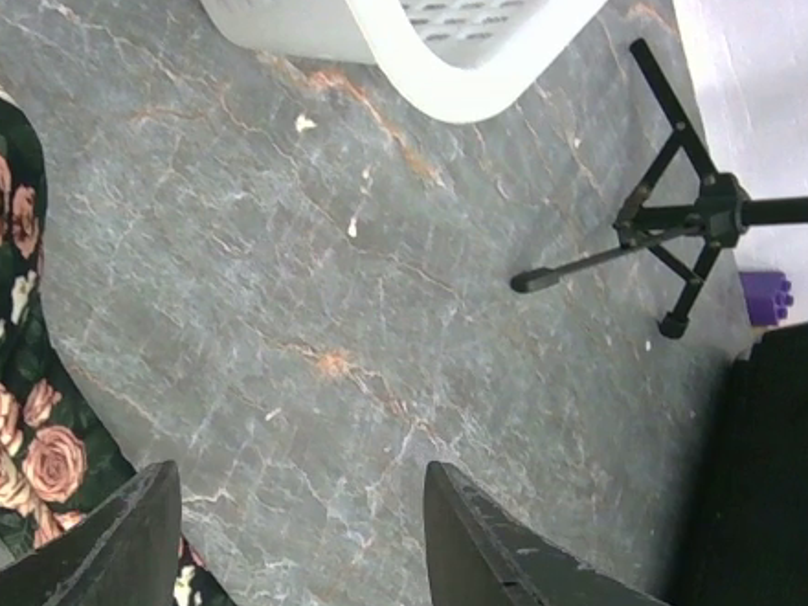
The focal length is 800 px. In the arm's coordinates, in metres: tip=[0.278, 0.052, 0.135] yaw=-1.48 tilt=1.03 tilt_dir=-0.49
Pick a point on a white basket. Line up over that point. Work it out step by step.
White basket: at (458, 10)
Going straight down, the gripper lands at: (42, 419)
Gap right in the image ≈ 0.110 m
Gap up in the image ≈ 0.125 m
Image right, in the arm's axes = (cos(yaw), sin(yaw)) = (cos(-1.48), sin(-1.48)) = (0.091, -0.996)
Image up, in the arm's axes = (-sin(yaw), cos(yaw)) = (0.996, 0.091)
Move = gap right × image right + gap up × image up = 0.110 × (0.091, -0.996) + 0.125 × (0.996, 0.091) = (0.135, -0.098) m
Target = tip + move = (0.278, 0.052) + (0.135, -0.098) = (0.413, -0.046) m
Distance to move = √(0.135² + (-0.098)²) = 0.167 m
Lined up before the move (within 0.02 m)? 0.167 ≥ 0.02, so no
